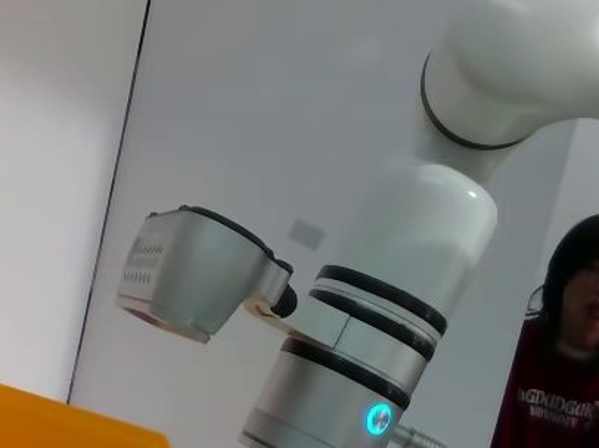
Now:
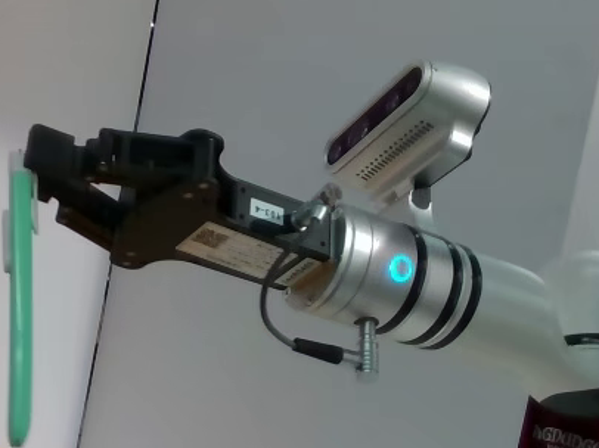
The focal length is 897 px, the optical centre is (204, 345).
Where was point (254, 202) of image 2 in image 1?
moved
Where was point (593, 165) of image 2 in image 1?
[593, 129]
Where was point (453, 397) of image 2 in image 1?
[442, 347]
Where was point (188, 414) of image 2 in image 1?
[180, 359]
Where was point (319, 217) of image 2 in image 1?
moved
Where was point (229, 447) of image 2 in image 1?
[220, 392]
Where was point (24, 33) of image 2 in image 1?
out of view
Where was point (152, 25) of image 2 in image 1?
out of view
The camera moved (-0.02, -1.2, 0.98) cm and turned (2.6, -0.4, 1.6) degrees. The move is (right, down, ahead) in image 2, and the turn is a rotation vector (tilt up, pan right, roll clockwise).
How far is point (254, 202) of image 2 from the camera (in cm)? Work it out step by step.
In image 1: it moved, so can't triangulate
Depth by eye ~ 41.2 cm
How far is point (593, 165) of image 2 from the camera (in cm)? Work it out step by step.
In image 1: (593, 129)
Lens distortion: small
Without the rotation = (593, 129) rotated by (-2.6, 0.4, -1.6) degrees = (591, 160)
Parallax in y = 160 - 165 = -5 px, too small to triangulate
Depth by eye ~ 233.1 cm
